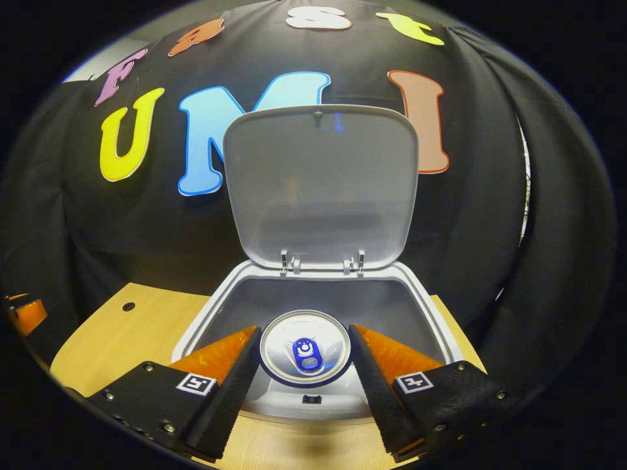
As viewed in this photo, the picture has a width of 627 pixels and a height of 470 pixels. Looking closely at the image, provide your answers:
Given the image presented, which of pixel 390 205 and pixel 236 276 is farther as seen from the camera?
pixel 236 276

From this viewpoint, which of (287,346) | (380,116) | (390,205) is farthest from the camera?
(390,205)

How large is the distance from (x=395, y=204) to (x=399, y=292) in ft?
0.365

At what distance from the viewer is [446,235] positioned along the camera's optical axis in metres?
0.448

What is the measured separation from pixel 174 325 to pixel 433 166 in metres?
0.778

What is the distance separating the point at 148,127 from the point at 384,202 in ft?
1.887

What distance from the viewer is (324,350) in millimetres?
101

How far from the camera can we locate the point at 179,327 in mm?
412

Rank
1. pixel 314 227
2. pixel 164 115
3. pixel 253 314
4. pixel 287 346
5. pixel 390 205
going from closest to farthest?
pixel 287 346, pixel 390 205, pixel 314 227, pixel 253 314, pixel 164 115

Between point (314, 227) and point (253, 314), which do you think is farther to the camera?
point (253, 314)

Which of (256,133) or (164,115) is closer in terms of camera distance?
(256,133)

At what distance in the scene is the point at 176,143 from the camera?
359mm

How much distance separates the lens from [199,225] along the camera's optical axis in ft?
1.436

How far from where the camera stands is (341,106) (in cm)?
15.1

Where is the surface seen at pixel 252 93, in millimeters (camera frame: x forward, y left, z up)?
(318, 119, 332)

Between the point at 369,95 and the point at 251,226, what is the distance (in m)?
0.375

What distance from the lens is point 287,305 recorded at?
10.40 inches

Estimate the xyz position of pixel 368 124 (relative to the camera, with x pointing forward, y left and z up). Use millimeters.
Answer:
(158, -50, 113)

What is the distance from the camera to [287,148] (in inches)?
6.84

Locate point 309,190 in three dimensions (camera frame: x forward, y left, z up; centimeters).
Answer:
(19.6, 0.4, 4.9)

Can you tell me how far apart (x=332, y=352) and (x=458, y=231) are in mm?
503

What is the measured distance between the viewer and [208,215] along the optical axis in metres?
0.427

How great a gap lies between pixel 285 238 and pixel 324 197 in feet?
0.221
